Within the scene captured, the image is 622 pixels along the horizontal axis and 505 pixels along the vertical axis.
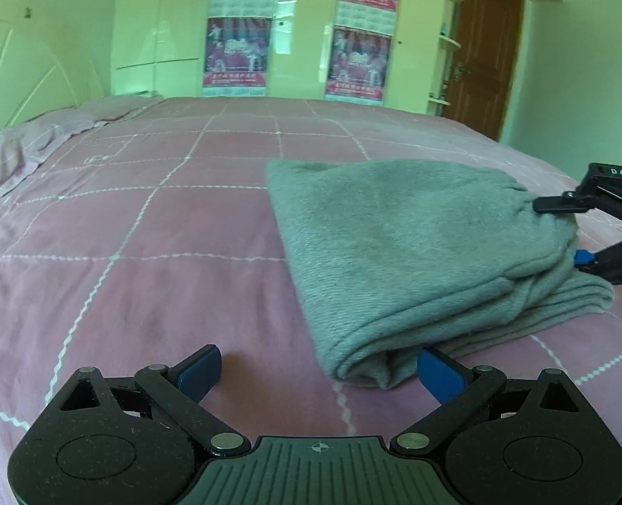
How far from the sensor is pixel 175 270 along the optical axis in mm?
208

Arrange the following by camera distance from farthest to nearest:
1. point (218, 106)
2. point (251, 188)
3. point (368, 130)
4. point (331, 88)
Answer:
point (331, 88), point (218, 106), point (368, 130), point (251, 188)

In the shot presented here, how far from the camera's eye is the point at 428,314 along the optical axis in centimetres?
13.1

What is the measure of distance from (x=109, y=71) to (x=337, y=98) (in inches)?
56.28

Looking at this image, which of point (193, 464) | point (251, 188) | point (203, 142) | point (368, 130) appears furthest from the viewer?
point (368, 130)

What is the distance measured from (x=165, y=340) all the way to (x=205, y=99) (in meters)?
1.246

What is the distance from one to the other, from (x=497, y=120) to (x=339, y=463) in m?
3.288

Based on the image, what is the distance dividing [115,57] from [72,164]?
5.172ft

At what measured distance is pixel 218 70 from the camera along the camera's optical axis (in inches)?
62.56

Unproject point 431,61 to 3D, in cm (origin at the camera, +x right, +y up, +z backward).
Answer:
(79.2, 130.2, -174.8)

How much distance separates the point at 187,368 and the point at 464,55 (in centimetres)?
293.8

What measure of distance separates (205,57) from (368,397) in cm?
194.6

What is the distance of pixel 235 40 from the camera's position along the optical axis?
4.921 ft

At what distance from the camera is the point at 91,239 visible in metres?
0.235

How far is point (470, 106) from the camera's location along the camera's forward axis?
7.751 feet

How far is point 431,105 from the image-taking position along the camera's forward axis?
2.236 m

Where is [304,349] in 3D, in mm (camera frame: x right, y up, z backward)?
(-4, -51, -164)

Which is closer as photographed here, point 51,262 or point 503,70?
point 51,262

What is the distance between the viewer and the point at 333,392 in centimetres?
14.4

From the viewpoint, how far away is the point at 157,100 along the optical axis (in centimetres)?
111.9

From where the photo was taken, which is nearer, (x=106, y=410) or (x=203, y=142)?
(x=106, y=410)

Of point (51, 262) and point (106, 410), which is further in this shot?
point (51, 262)

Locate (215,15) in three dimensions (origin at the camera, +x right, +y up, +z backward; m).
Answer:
(-0.553, 1.371, -1.384)
